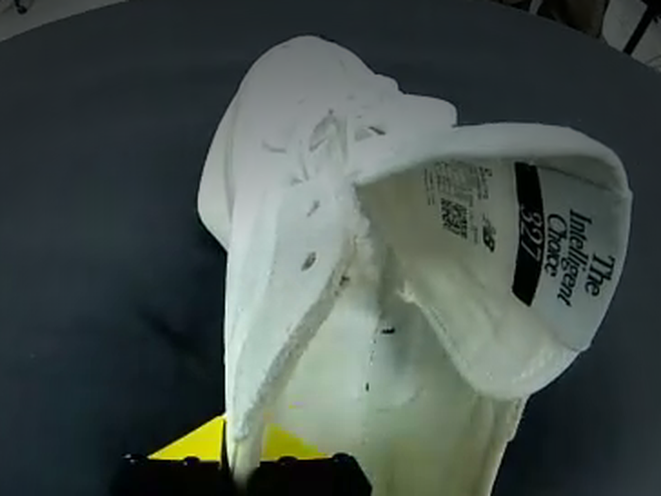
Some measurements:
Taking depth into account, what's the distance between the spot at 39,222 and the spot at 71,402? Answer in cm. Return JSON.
{"answer_cm": 13.0}

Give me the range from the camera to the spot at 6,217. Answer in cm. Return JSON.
{"answer_cm": 21.0}

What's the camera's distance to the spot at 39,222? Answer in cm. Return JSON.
{"answer_cm": 21.0}

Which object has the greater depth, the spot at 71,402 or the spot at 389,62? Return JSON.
{"answer": "spot at 389,62"}

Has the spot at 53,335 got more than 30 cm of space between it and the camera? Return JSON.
{"answer": false}

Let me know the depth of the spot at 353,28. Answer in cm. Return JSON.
{"answer_cm": 29.8}

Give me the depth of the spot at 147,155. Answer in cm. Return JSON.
{"answer_cm": 23.5}

